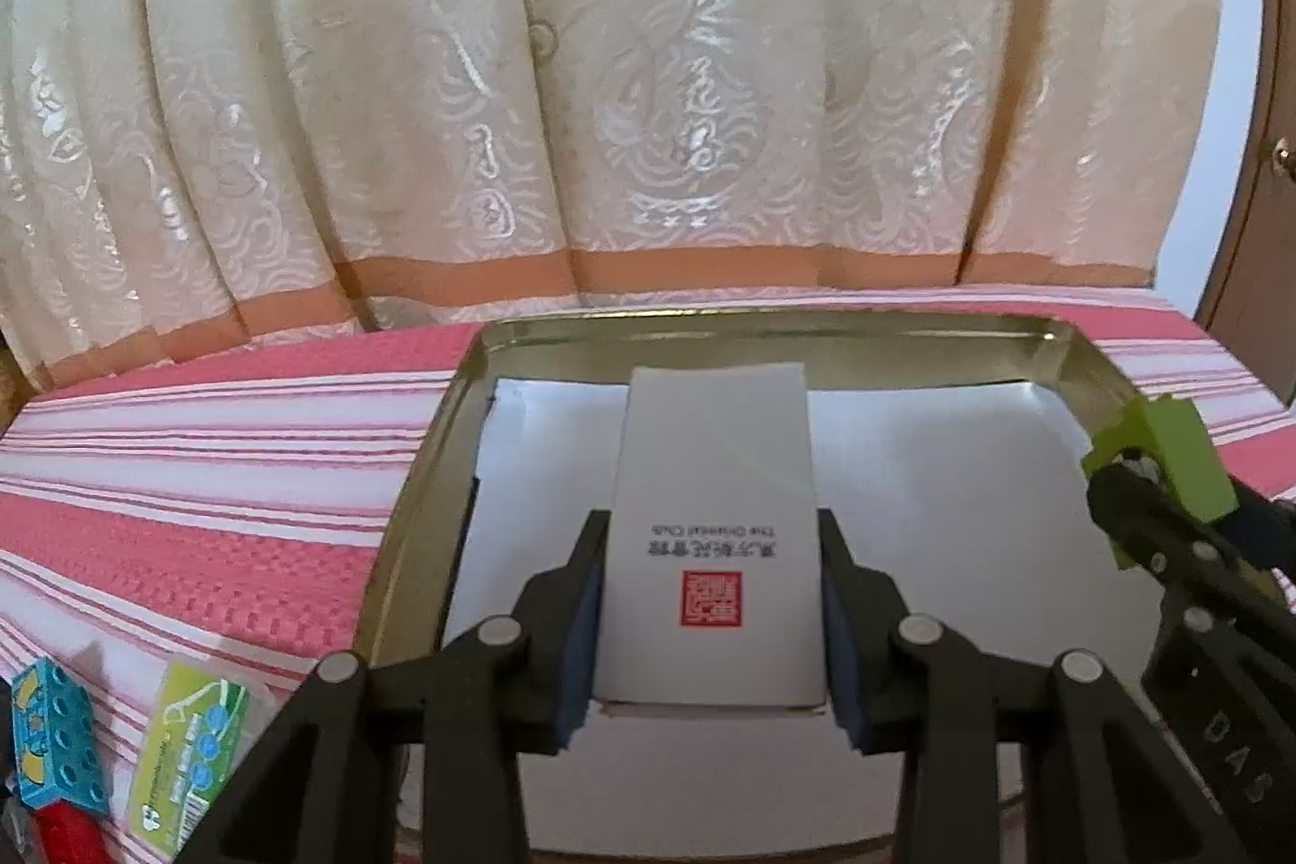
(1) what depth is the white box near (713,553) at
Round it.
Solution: 10 centimeters from the camera.
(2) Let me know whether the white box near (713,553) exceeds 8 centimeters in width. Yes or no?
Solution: no
